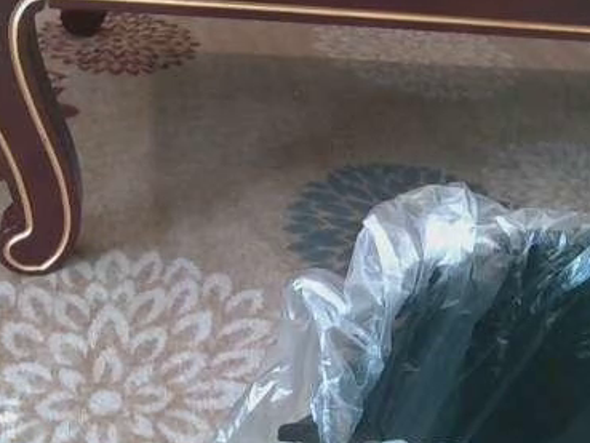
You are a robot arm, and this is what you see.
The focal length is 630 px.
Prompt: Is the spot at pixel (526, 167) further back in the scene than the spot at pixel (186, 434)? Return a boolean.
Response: True

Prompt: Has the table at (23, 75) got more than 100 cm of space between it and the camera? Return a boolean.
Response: False

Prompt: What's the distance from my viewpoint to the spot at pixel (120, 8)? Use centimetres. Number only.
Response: 57.3

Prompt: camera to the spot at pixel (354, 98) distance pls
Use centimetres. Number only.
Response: 120.4

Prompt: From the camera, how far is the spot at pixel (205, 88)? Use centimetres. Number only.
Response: 115.6

